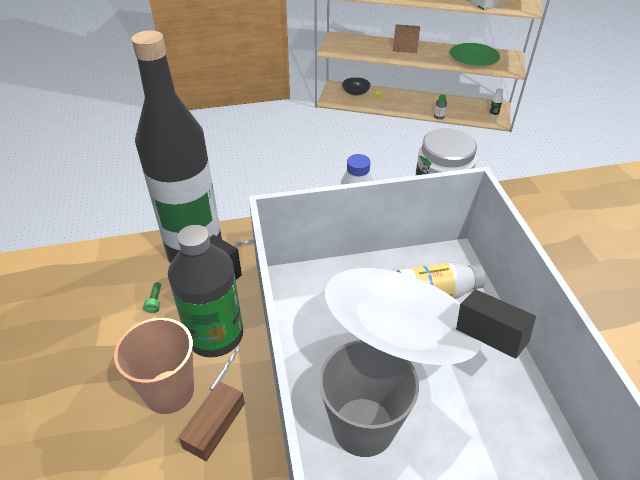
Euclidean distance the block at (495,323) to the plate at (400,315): 9.9 cm
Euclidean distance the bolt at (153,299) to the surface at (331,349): 22.4 cm
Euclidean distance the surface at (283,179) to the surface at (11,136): 118.4 cm
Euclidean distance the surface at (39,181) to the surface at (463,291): 192.1 cm
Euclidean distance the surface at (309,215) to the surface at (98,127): 197.8 cm
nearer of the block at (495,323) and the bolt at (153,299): the block
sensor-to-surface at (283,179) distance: 212.1 cm
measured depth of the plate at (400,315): 58.5 cm
